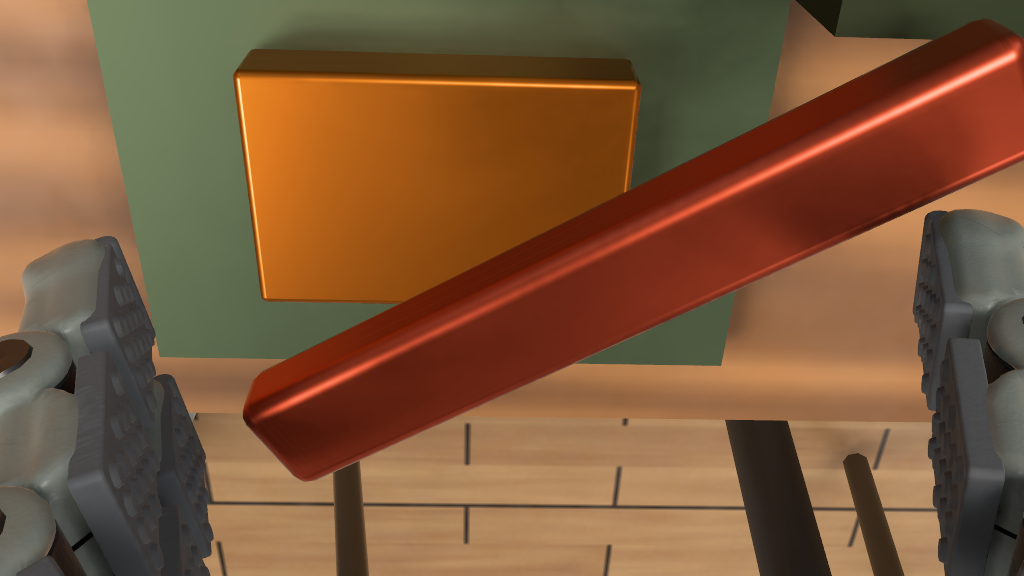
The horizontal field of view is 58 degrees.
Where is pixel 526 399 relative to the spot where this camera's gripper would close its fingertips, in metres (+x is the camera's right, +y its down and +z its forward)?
(0.001, 0.031, 0.142)

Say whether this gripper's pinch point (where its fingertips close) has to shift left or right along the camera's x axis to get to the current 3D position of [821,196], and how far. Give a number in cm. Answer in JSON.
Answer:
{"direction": "right", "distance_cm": 3.7}

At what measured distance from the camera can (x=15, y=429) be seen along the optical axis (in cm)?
10.1

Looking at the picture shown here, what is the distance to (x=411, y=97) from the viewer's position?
0.204 m

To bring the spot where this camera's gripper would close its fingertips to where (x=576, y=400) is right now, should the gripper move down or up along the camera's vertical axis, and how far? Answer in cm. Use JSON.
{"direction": "down", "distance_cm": 3.2}

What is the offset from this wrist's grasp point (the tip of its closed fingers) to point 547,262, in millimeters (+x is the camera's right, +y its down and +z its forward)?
(1, -7, -18)

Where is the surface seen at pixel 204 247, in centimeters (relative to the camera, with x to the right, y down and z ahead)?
(-8.1, -1.1, 24.3)

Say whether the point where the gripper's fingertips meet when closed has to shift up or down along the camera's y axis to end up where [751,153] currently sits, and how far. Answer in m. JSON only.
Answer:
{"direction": "up", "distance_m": 0.021}

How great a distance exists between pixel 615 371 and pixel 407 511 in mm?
1164

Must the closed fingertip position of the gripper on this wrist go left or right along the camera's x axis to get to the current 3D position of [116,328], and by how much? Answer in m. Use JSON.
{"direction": "left", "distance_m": 0.054}

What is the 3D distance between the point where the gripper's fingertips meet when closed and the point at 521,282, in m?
0.018

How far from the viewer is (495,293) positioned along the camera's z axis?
5.11 inches

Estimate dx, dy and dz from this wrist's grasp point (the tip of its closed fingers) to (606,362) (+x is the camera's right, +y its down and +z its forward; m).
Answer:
(0.024, 0.018, 0.120)

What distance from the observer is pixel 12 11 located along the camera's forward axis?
222 mm

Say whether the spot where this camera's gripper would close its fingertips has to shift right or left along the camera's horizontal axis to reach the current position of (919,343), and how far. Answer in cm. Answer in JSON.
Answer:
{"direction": "right", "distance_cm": 5.6}

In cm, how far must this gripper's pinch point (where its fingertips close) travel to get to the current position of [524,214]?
7.7

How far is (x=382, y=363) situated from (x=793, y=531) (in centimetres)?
37.7

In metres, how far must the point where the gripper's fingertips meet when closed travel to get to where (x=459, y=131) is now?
0.075

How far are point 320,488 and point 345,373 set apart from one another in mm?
1282

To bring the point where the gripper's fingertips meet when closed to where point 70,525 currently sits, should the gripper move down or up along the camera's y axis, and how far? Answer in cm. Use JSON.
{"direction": "down", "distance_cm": 2.1}
